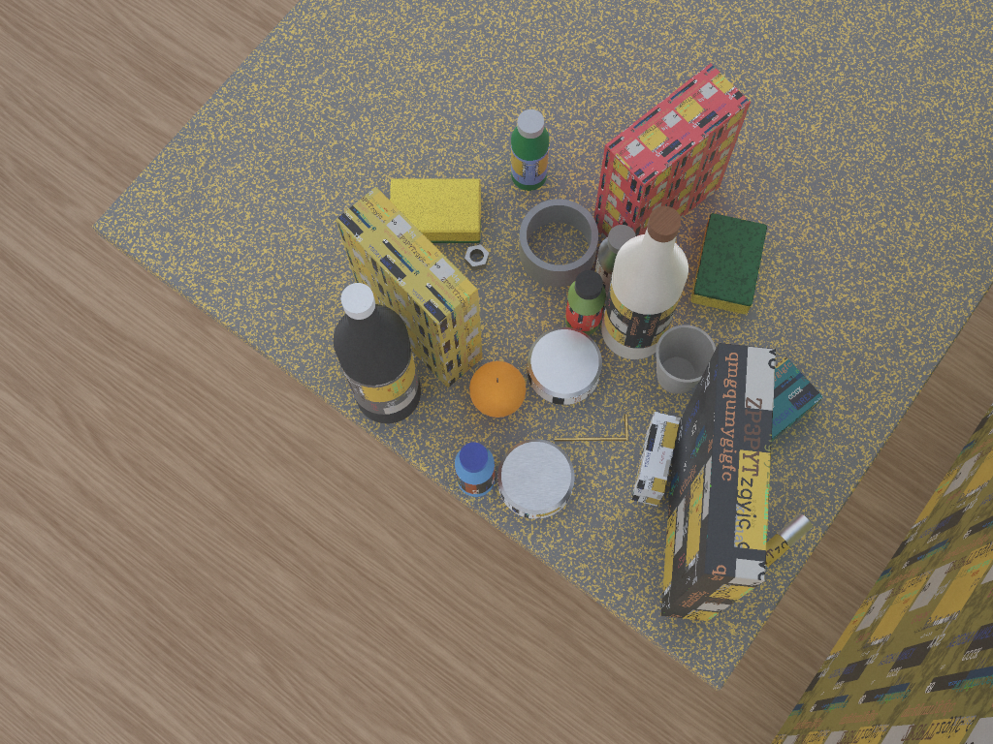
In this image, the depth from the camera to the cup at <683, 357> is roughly 1.42 metres.
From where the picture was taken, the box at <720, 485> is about 1.06 metres away.
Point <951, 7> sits 1.56 metres from the camera.
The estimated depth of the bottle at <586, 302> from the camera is 1.34 metres.
